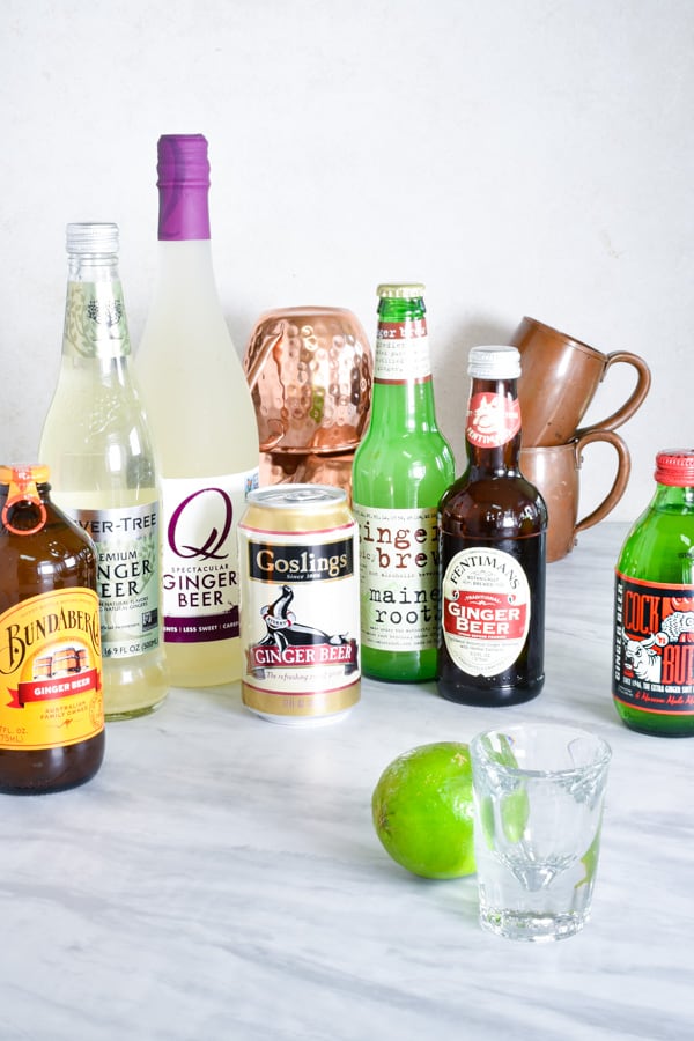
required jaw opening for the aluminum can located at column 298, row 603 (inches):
2.5
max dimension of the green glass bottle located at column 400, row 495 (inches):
8.9
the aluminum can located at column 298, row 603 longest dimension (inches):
5.1
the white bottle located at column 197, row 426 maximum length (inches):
12.4
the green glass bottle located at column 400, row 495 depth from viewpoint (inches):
44.2
